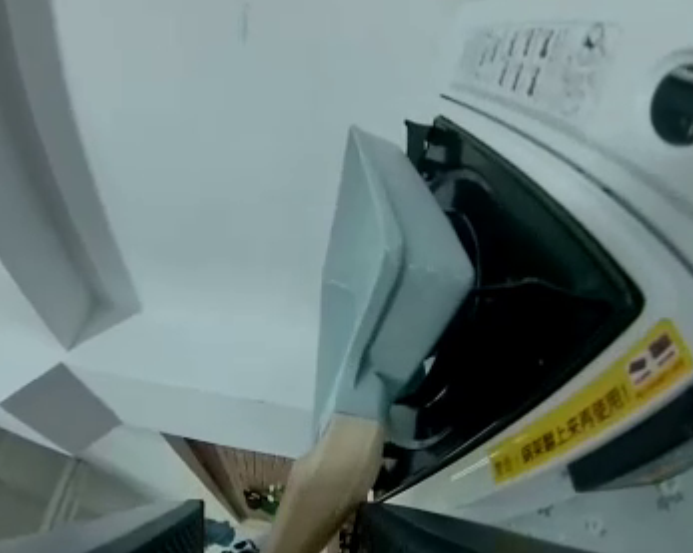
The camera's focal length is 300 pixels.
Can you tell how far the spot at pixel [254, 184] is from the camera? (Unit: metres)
0.473 metres
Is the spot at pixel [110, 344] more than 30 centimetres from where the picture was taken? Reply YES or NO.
YES
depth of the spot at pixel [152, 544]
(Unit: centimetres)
4.3 centimetres
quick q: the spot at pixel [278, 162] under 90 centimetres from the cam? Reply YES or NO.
YES
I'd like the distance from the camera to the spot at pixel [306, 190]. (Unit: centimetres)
48.6 centimetres
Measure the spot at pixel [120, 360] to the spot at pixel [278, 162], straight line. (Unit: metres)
0.515 metres
